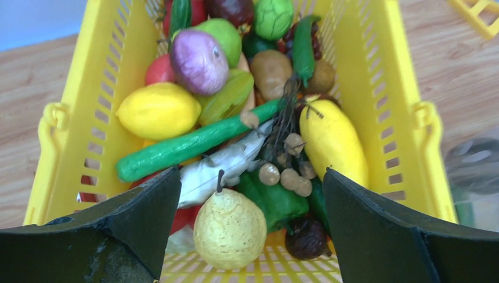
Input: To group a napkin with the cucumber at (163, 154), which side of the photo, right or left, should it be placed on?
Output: left
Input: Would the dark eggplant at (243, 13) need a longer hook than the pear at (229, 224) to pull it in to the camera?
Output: yes
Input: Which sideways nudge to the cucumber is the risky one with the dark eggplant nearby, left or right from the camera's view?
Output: right
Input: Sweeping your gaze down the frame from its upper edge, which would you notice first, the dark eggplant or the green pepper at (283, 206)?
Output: the dark eggplant
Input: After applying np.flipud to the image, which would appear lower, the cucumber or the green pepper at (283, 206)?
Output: the cucumber
